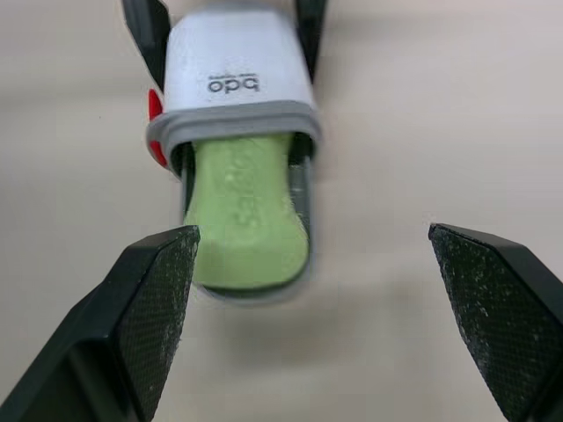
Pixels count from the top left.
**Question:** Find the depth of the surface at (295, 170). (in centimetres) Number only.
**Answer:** 14.2

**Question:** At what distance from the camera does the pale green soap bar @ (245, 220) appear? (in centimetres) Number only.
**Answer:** 11.8

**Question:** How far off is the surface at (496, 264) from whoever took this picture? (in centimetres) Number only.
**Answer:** 7.1

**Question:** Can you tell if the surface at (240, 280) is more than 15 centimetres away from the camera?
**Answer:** no

